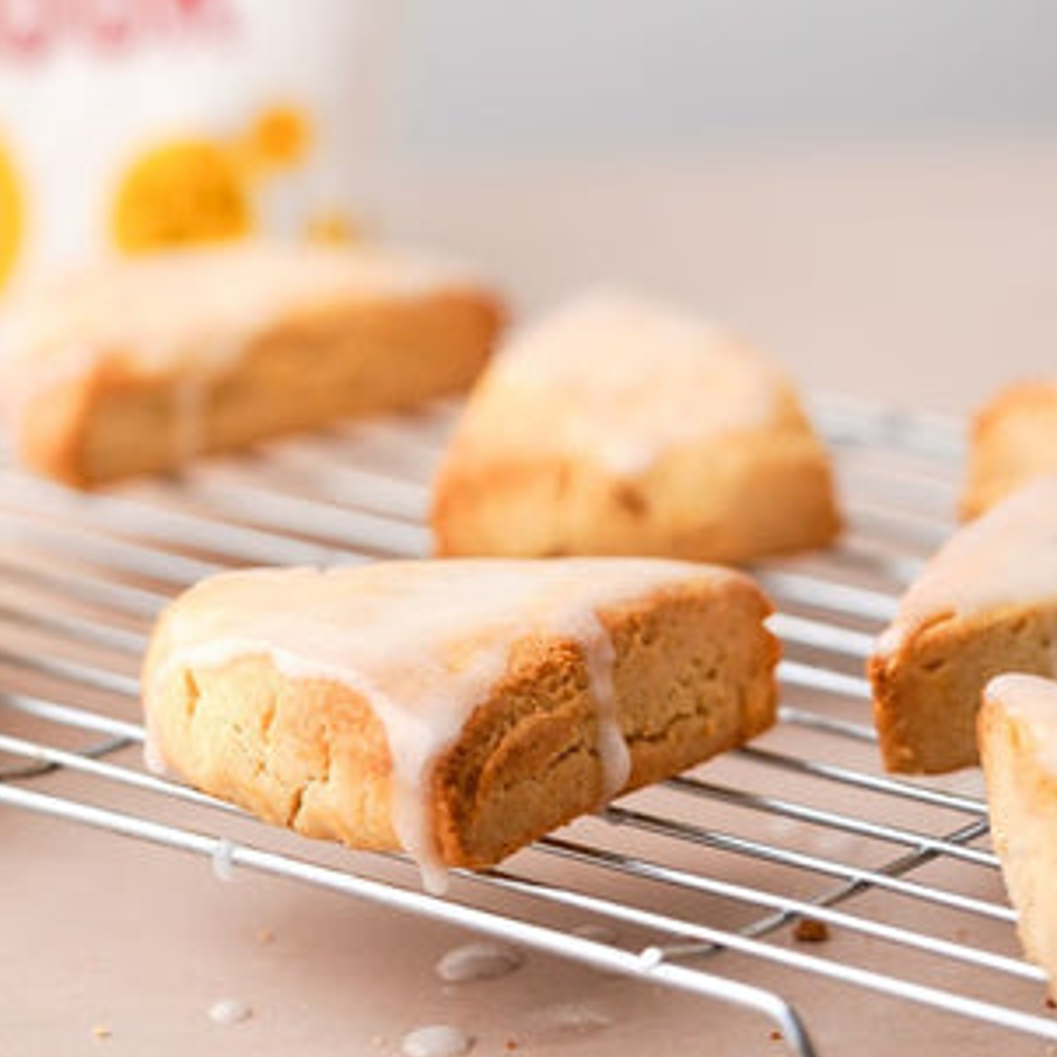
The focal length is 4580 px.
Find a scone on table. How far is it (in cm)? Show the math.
Position in the image: (453, 694)
Endpoints: (145, 715), (768, 673)
Size in pixels = √((768 − 145)² + (715 − 673)²) = 624 px
Actual size ≈ 8.5 cm
Depth = focal length × actual size ÷ size in pixels = 4580 × 8.5 ÷ 624 = 62.4 cm
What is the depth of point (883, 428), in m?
0.829
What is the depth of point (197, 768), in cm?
63.1
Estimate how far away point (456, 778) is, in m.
0.604
